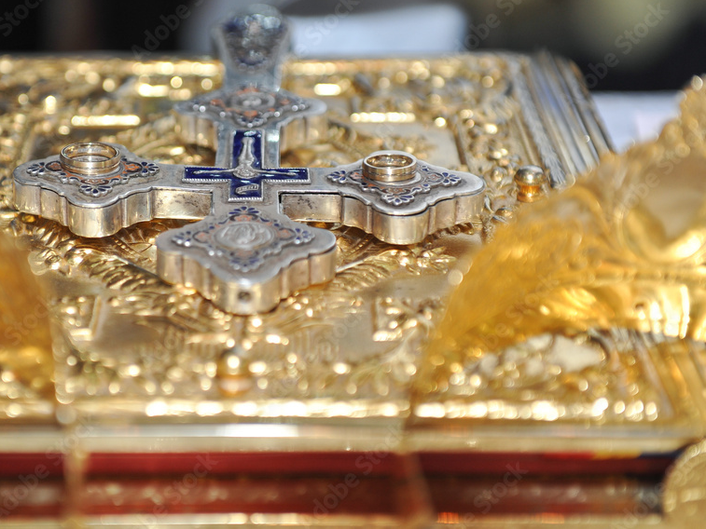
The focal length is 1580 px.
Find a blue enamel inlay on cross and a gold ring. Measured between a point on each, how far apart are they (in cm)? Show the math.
Blue enamel inlay on cross: at (246, 169), depth: about 54.9 cm
Gold ring: at (90, 158), depth: about 54.6 cm
Offset in the image plane: about 5.4 cm
Depth offset = 54.9 - 54.6 = 0.3 cm
Straight-line distance = sqrt(offset in the image plane^2 + depth offset^2) = sqrt(5.4^2 + 0.3^2) = 5.4 cm
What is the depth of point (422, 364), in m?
0.458
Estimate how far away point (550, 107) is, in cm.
62.4
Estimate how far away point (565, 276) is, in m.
0.475
